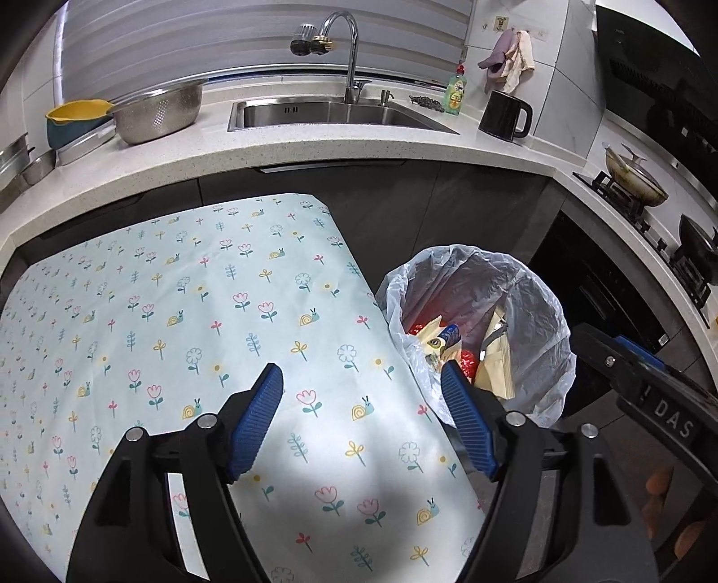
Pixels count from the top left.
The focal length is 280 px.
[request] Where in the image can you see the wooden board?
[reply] I can't tell, because I don't see any wooden board.
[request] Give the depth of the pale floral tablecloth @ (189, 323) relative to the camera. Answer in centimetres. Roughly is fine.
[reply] Approx. 23 cm
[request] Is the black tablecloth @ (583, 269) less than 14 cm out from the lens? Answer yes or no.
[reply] No black tablecloth in view, so I can't say.
